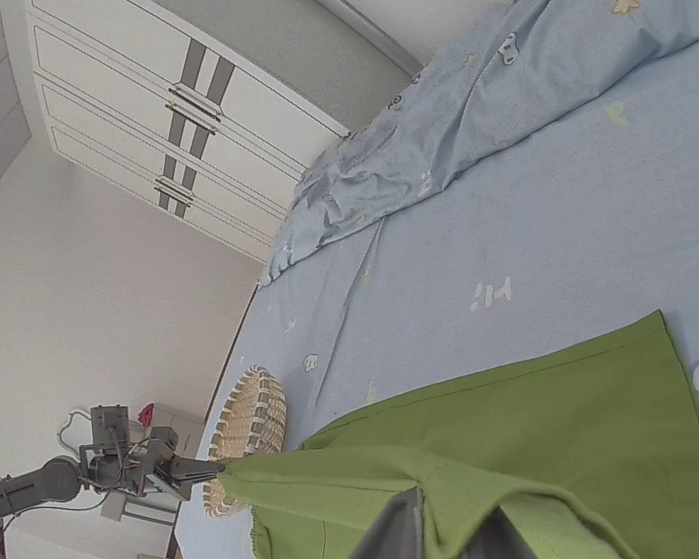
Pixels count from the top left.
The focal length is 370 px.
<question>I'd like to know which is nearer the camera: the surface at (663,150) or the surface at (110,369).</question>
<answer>the surface at (663,150)</answer>
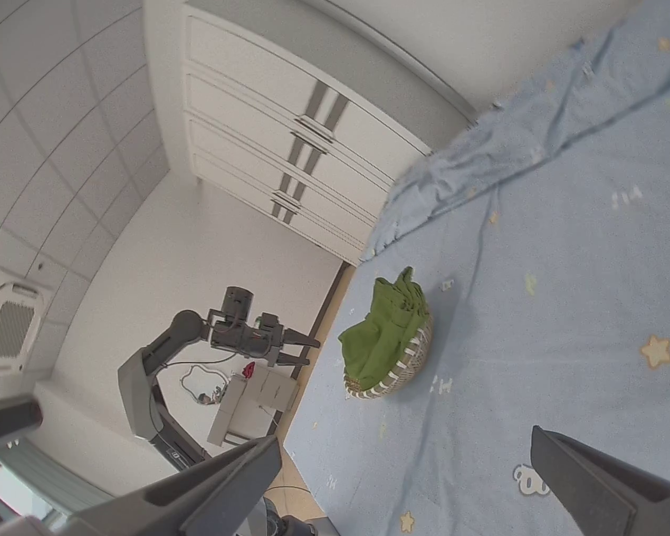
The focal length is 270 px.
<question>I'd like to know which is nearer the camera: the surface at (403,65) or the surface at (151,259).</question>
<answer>the surface at (403,65)</answer>
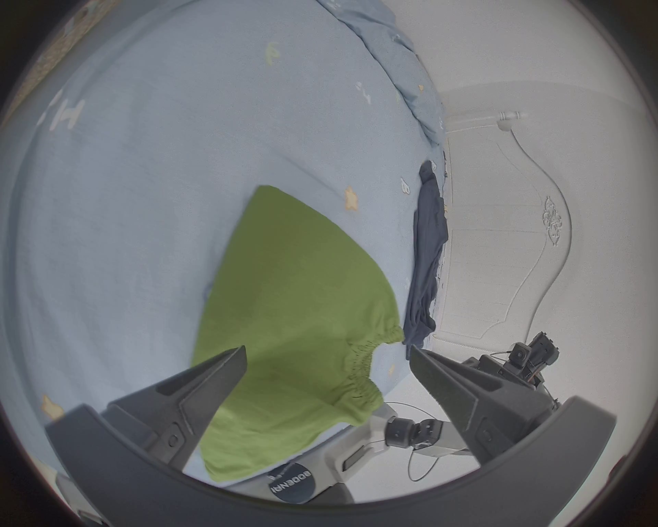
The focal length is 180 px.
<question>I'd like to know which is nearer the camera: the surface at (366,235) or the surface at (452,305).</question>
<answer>the surface at (366,235)</answer>
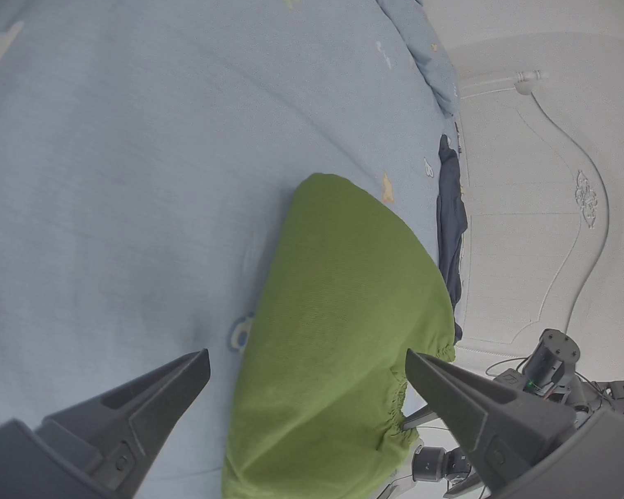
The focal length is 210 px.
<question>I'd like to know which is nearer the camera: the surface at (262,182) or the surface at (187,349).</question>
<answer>the surface at (187,349)</answer>
